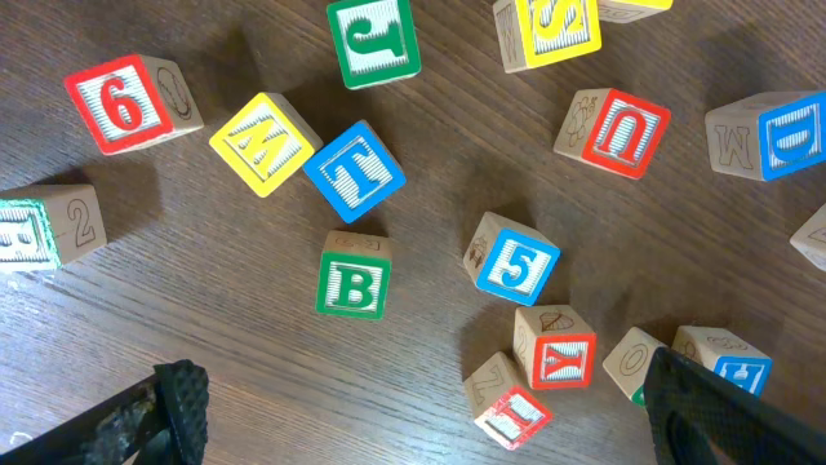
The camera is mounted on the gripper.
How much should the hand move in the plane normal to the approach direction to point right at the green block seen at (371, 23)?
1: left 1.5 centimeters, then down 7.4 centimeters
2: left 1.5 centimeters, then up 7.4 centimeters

2

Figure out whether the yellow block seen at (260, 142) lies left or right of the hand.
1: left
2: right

1

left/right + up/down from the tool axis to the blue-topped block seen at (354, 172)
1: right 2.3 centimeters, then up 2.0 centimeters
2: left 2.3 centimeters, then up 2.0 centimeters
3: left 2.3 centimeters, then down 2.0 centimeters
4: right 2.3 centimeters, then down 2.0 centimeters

2

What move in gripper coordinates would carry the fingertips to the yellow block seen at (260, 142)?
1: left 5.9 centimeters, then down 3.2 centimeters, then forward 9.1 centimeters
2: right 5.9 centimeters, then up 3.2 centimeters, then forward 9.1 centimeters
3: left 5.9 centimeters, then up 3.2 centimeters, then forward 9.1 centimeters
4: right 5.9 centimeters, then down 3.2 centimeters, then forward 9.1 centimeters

3

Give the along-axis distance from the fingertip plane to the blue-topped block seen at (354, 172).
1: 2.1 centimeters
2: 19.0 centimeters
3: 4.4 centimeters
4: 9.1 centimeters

4

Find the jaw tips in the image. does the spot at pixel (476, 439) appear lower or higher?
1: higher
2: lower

2

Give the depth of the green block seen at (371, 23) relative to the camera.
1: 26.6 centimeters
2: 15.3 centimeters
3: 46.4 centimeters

2

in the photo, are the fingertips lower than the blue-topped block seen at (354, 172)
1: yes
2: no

1

